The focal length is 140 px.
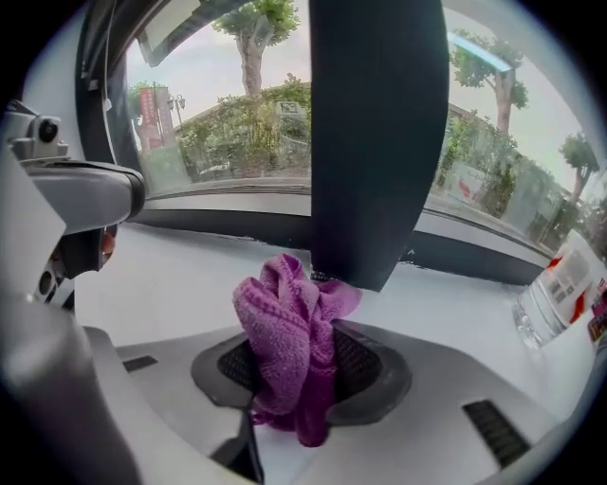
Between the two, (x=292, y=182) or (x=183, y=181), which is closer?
(x=292, y=182)

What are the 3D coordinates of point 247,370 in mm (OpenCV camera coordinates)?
(-33, 72, 65)

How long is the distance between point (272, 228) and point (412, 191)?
14.9 cm

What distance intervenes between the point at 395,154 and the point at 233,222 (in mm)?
195

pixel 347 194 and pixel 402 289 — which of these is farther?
pixel 402 289

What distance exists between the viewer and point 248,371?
65mm

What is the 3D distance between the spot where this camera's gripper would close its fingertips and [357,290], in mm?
62

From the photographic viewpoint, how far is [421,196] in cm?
6.9

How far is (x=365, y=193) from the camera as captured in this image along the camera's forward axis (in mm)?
80

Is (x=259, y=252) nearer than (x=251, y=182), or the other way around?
(x=259, y=252)

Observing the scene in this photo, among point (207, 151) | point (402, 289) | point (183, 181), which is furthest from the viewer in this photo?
point (183, 181)

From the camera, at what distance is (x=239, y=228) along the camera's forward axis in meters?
0.19

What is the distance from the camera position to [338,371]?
0.07m

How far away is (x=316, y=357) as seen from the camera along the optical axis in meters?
0.07

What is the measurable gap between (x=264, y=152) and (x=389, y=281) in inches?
10.17

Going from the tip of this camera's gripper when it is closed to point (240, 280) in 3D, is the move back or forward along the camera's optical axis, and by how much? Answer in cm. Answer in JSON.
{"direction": "forward", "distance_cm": 4.3}

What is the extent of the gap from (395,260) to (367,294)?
47 mm

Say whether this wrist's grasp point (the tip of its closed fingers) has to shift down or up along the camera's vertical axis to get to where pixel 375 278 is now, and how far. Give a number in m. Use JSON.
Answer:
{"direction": "up", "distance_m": 0.024}

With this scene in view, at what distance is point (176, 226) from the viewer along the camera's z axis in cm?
24.1

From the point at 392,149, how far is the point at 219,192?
0.28 m

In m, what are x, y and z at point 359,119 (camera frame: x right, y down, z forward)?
(0.029, -0.066, 0.057)

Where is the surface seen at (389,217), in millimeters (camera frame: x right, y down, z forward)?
(55, -19, 84)

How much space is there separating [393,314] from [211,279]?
0.644ft

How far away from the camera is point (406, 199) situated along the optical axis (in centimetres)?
7.3

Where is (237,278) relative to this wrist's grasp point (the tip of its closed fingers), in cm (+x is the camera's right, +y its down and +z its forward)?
(-6.9, -1.7, 4.7)

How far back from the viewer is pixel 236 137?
20.0 cm

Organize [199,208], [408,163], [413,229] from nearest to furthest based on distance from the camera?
[408,163] → [413,229] → [199,208]
